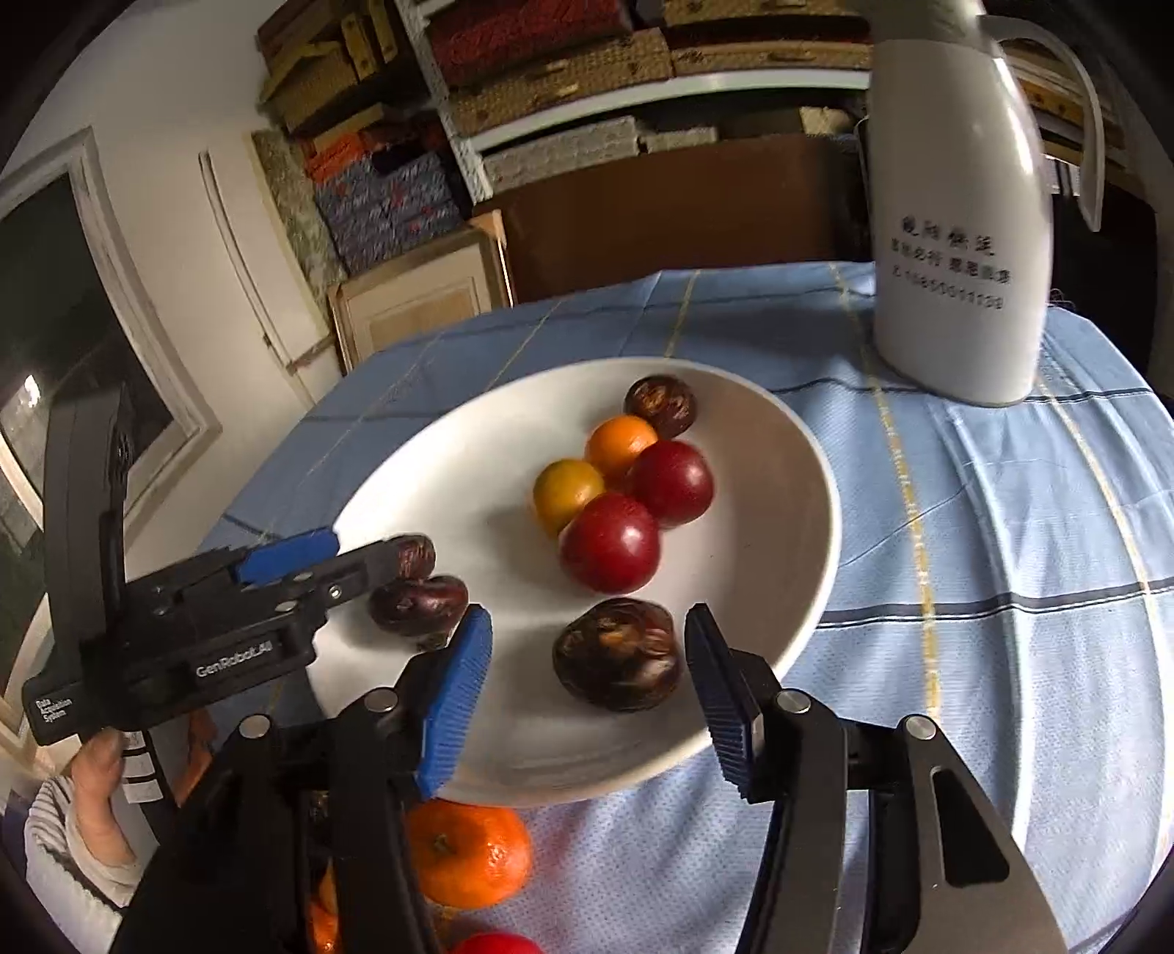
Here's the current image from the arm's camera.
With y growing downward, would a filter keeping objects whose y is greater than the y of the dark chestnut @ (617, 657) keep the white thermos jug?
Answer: no
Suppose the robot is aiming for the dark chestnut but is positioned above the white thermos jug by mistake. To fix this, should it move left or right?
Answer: left
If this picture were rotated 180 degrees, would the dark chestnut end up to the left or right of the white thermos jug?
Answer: right
